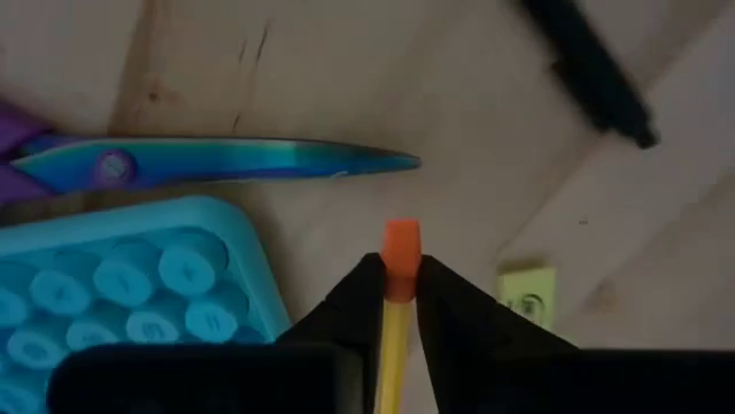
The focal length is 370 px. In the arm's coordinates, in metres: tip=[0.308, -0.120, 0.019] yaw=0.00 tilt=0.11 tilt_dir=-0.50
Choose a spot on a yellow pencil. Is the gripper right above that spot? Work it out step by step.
Yellow pencil: pixel (394, 311)
Going straight down, the gripper lands at: (404, 275)
Offset right in the image ≈ -0.004 m
Offset up in the image ≈ -0.007 m
Image right, in the arm's axes = (cos(yaw), sin(yaw)) = (cos(0.00), sin(0.00)) = (1.000, 0.000)
Image up, in the arm's axes = (-sin(yaw), cos(yaw)) = (0.000, 1.000)
Move = offset right · image right + offset up · image up = -0.004 · (1.000, 0.000) + (-0.007) · (0.000, 1.000) = (-0.004, -0.007) m
Target = tip + move = (0.308, -0.120) + (-0.004, -0.007) = (0.304, -0.127) m
Distance to move = √((-0.004)² + (-0.007)²) = 0.008 m
Lined up (within 0.02 m)? 0.008 < 0.02, so yes
